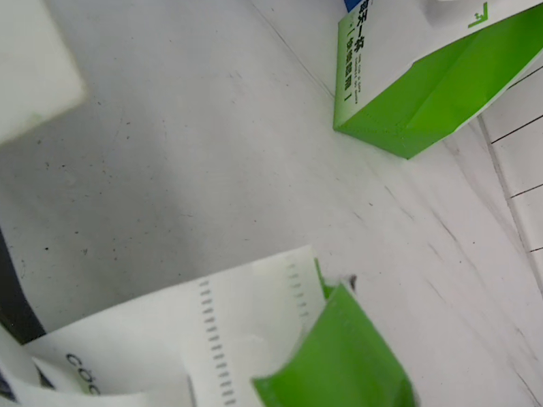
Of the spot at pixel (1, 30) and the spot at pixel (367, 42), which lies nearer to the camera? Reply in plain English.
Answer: The spot at pixel (1, 30) is closer.
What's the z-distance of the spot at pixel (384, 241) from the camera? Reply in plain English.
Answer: Its depth is about 45.4cm.
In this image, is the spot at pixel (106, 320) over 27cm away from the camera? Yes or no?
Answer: no
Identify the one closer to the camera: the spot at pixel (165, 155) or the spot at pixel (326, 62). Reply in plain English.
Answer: The spot at pixel (165, 155), I think.
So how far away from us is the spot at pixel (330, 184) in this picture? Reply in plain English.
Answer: The depth is 44.5cm.
